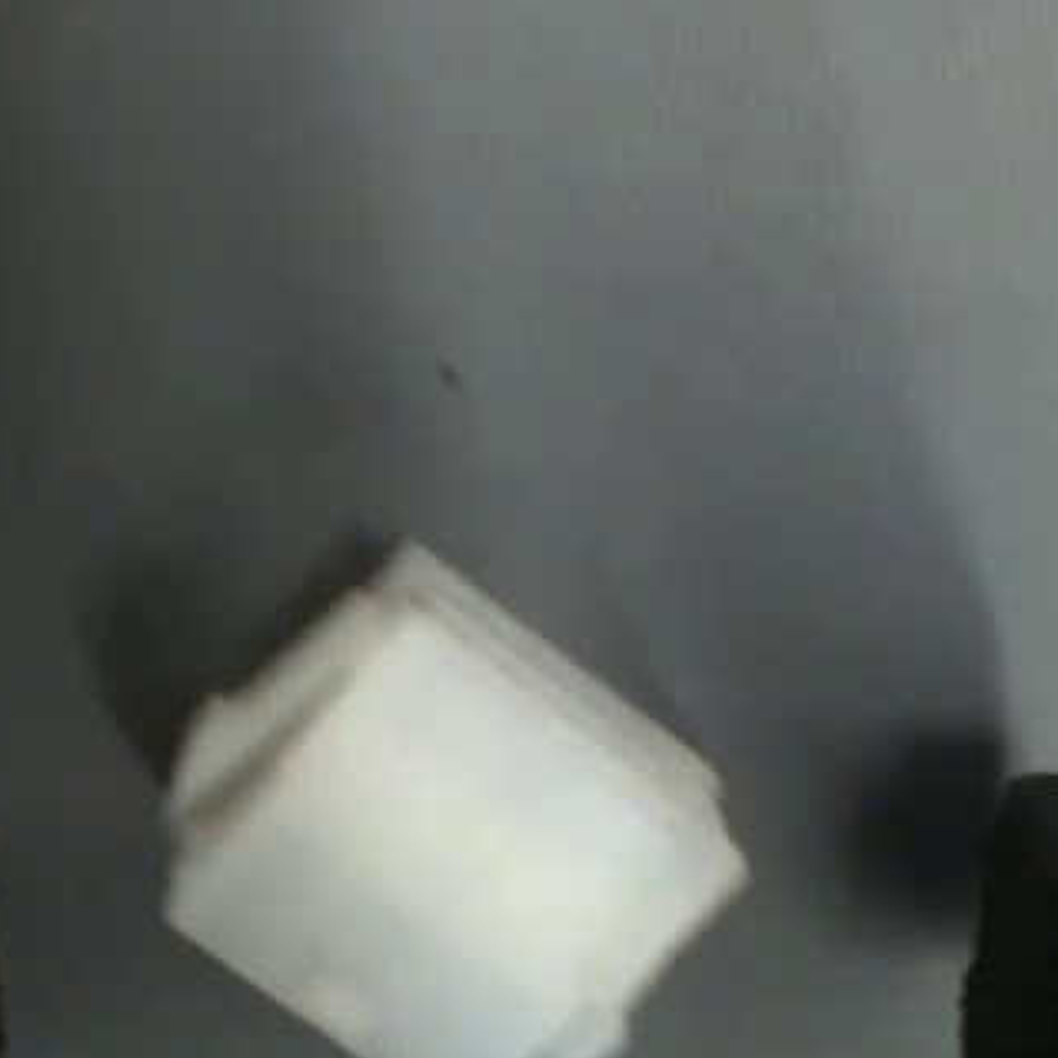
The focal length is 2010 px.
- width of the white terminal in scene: 3.0 cm
